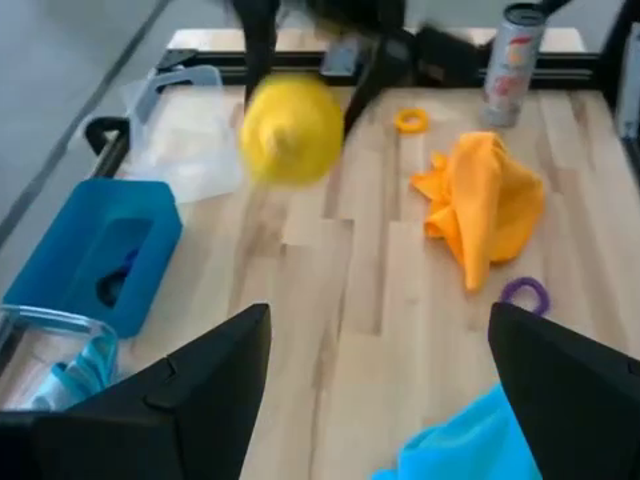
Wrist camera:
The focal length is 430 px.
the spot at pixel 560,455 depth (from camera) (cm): 7.6
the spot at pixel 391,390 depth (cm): 42.4
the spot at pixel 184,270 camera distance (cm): 53.7
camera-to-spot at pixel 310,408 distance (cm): 42.3
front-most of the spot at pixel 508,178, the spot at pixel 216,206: spot at pixel 508,178
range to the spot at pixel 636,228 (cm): 50.0
